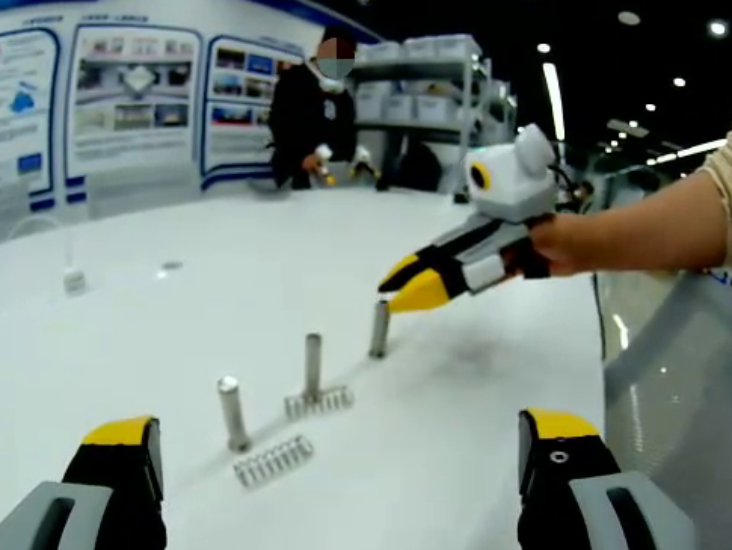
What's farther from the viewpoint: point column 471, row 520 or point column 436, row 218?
Point column 436, row 218.
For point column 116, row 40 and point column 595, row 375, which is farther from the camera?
Point column 116, row 40.
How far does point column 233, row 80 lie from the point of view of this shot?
1954 millimeters.
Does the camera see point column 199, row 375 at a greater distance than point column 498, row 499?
Yes.
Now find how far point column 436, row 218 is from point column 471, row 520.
968 millimeters.
